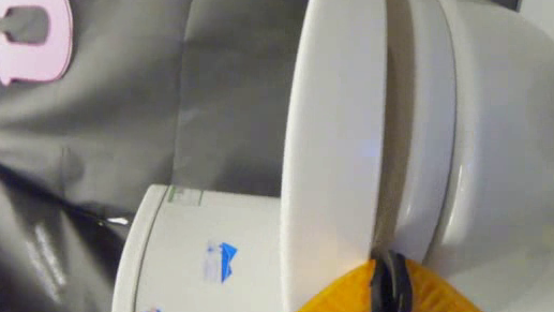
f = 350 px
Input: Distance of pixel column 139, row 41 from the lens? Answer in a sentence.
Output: The image puts pixel column 139, row 41 at a depth of 67cm.
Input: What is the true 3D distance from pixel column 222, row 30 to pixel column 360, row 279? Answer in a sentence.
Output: Taking depth into account, pixel column 222, row 30 and pixel column 360, row 279 are 63cm apart.
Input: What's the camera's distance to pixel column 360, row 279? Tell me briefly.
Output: The depth of pixel column 360, row 279 is 12cm.
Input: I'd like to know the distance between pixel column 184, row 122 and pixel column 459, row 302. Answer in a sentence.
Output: The straight-line distance between pixel column 184, row 122 and pixel column 459, row 302 is 72cm.
